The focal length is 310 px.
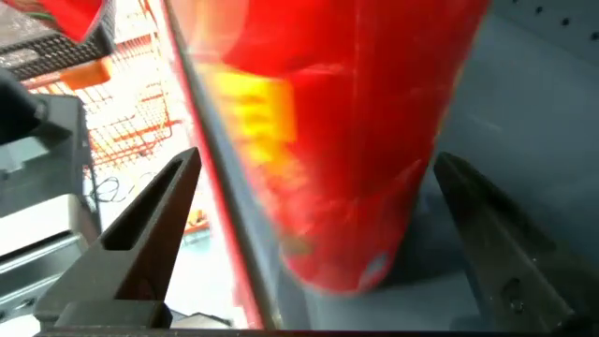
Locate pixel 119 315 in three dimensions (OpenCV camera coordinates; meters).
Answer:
(-0.036, 0.029, 0.061)

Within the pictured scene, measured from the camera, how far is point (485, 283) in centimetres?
9.1

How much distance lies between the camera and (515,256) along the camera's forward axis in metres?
0.077

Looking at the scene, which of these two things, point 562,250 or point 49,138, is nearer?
point 562,250

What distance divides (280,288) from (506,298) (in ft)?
0.385

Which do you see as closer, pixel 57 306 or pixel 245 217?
pixel 57 306

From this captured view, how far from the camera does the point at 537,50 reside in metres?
0.270

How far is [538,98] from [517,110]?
2.3 cm

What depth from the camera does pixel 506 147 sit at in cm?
21.7

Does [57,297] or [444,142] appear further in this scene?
[444,142]

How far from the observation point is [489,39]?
0.946 ft

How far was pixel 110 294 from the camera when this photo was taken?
0.065 metres

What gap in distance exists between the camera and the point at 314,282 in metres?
0.150

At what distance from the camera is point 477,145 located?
0.724 feet

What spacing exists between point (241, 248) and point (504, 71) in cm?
26.0

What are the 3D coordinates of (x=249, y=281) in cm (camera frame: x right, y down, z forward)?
(-3.0, 6.6, 17.9)

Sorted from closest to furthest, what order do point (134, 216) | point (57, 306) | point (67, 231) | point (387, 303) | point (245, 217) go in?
point (57, 306)
point (134, 216)
point (387, 303)
point (245, 217)
point (67, 231)

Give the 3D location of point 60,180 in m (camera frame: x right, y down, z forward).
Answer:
(-0.287, 0.014, 0.362)

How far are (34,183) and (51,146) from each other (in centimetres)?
5.0

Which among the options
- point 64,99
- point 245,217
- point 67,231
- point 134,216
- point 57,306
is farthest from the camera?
point 64,99

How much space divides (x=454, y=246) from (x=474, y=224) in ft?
0.309

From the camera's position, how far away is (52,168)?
36.7 cm

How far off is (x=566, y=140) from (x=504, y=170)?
5.4 cm
